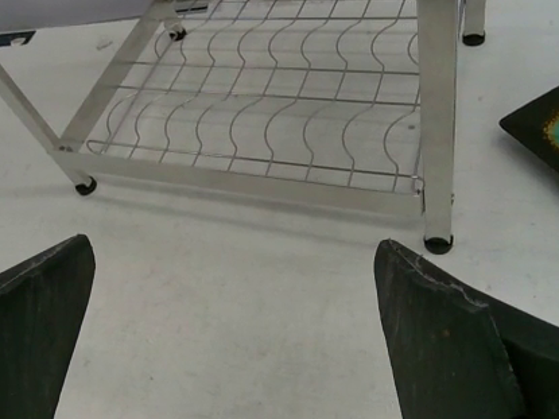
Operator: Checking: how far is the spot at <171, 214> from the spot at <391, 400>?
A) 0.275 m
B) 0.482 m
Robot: A)
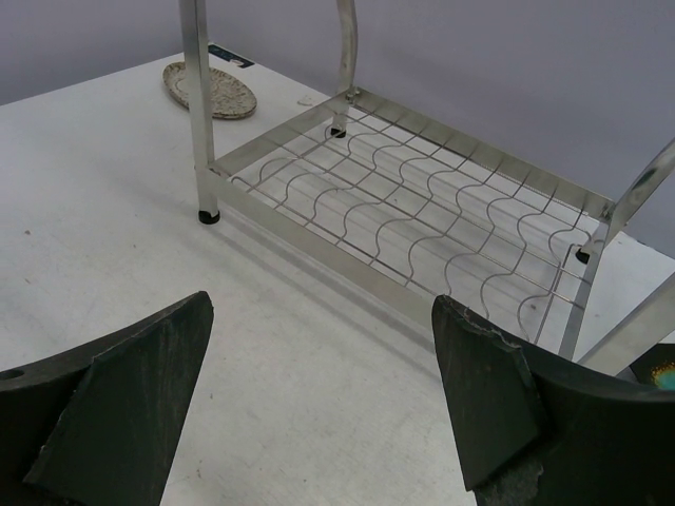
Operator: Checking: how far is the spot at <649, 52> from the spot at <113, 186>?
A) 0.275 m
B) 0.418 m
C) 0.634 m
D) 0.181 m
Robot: C)
